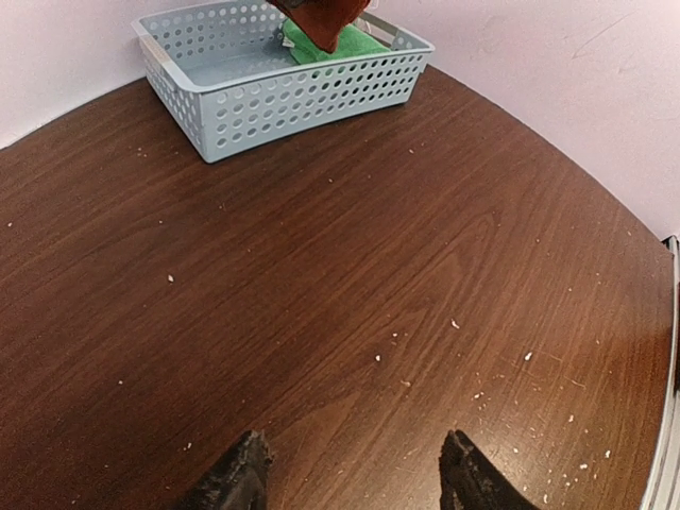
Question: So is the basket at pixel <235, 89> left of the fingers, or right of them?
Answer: Left.

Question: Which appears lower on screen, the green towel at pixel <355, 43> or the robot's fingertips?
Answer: The robot's fingertips.

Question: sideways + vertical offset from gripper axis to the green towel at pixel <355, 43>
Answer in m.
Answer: Right: 0.002 metres; up: 0.175 metres.

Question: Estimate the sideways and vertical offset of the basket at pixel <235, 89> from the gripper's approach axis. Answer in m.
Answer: Left: 0.090 metres; up: 0.110 metres.

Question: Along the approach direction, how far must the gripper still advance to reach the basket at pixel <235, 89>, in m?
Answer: Roughly 0.211 metres.

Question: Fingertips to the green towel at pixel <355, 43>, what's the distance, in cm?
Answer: Roughly 41.8 centimetres.

